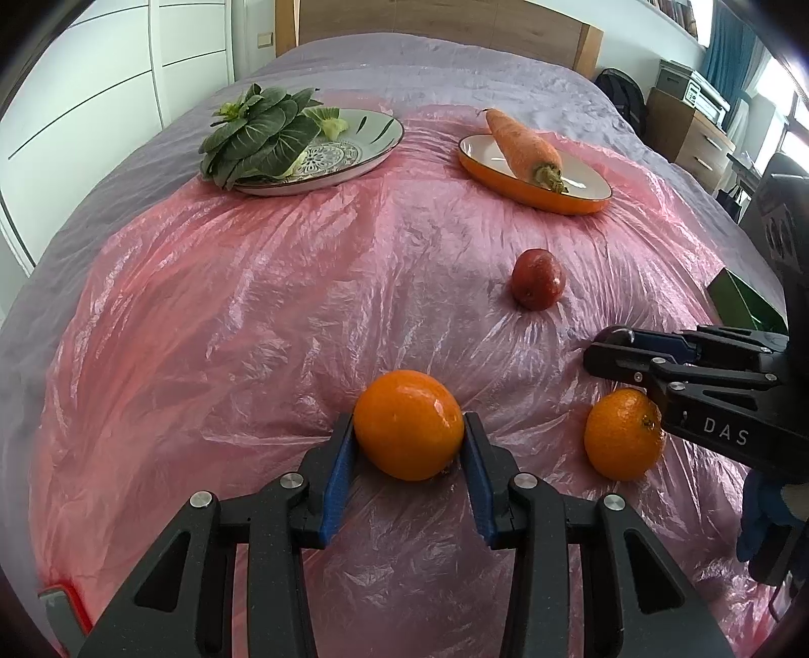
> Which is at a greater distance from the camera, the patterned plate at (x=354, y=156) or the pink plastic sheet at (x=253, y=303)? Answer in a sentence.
Seen from the camera, of the patterned plate at (x=354, y=156) and the pink plastic sheet at (x=253, y=303) the further one is the patterned plate.
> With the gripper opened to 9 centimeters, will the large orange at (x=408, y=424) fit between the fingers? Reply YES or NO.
YES
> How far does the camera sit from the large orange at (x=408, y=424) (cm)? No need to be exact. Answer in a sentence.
Relative to the camera, the large orange at (x=408, y=424) sits at a depth of 10 centimeters.
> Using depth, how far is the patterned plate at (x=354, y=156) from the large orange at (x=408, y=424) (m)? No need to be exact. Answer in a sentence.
The direct distance between the patterned plate at (x=354, y=156) and the large orange at (x=408, y=424) works out to 0.29 meters.
